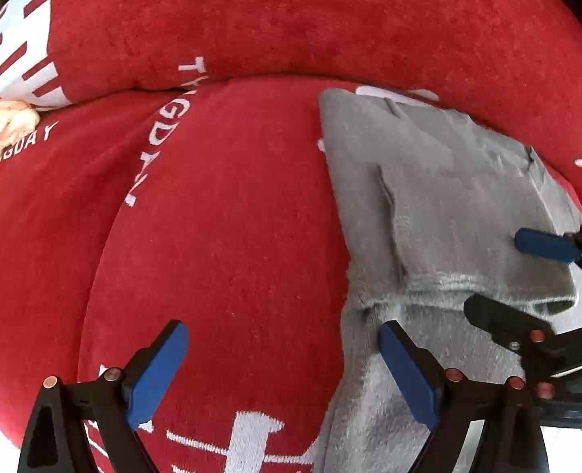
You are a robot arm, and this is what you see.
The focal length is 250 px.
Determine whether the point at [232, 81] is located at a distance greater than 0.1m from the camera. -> yes
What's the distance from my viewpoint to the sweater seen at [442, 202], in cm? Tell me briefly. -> Relative to the camera, the sweater seen at [442, 202] sits at a depth of 13.4cm.
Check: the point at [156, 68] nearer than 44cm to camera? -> yes
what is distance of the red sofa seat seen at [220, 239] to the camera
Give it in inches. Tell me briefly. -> The red sofa seat seen at [220, 239] sits 5.6in from the camera.
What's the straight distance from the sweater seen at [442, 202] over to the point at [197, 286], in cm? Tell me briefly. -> distance from the sweater seen at [442, 202] to the point at [197, 286] is roughly 15.6cm
